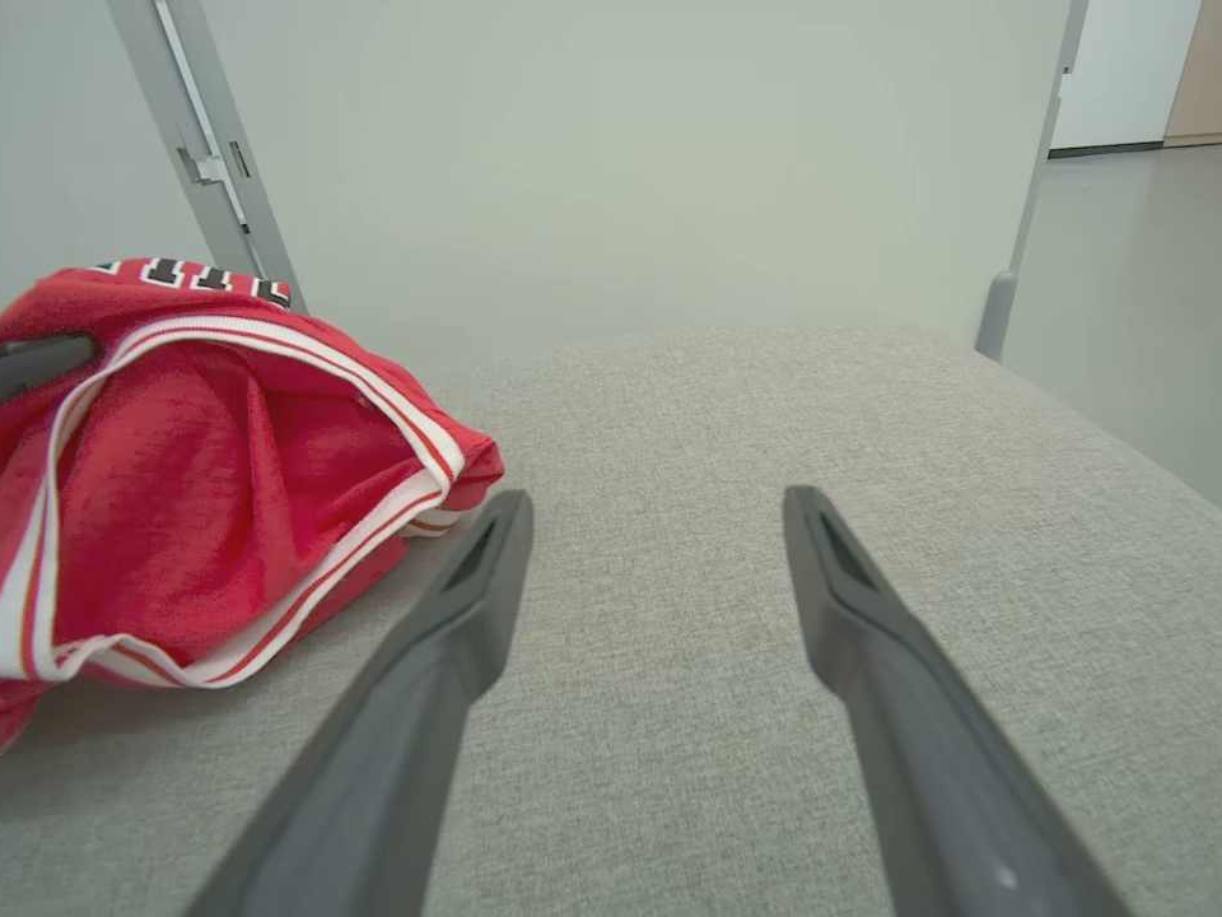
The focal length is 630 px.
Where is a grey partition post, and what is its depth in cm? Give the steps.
Location: (190, 93)
Endpoints: (174, 168), (249, 141)
Apparent span = √((249 - 174)² + (168 - 141)²) = 80 px
Actual span ≈ 8.1 cm
Distance = focal length · actual span / apparent span = 630 · 8.1 / 80 = 63.8 cm
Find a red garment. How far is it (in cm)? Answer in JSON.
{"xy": [257, 450], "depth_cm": 21.1}
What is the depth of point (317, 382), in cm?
22.6
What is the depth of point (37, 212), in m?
0.619
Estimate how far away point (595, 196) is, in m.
0.725
